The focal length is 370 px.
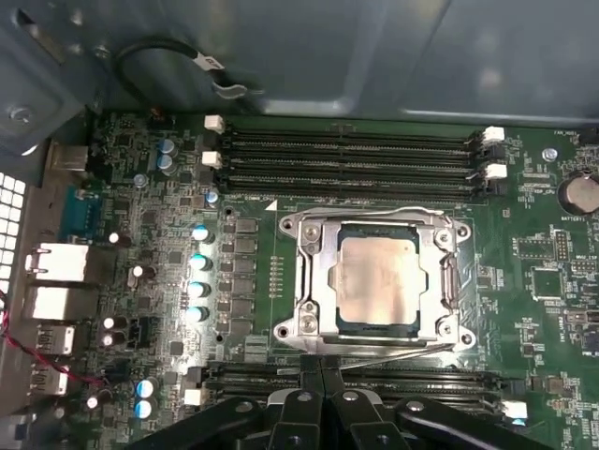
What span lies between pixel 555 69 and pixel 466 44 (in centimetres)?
4.8

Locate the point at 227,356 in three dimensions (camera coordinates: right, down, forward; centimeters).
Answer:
(-3.5, 6.4, 18.7)

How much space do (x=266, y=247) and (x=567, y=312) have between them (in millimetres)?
161

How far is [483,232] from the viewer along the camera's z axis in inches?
7.85

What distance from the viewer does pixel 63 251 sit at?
0.546ft

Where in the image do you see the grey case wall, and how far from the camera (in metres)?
(281,55), 0.166 metres

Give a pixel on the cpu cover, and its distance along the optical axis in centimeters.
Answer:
(315, 280), 18.8 centimeters

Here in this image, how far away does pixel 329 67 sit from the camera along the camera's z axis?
0.172m

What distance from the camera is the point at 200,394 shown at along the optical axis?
6.51 inches

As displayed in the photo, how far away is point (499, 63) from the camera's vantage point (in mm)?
161

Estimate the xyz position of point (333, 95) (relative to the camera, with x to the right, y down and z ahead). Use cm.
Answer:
(1.9, -7.1, 19.6)

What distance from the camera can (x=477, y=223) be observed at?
200mm

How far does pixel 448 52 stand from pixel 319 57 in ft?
0.180

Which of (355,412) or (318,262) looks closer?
(355,412)

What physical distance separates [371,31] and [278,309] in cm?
13.3

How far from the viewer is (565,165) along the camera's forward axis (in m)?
0.207

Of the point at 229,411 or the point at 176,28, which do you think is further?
the point at 176,28

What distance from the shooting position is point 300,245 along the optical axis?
19.3cm

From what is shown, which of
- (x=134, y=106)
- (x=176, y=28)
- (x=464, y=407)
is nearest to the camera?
(x=176, y=28)
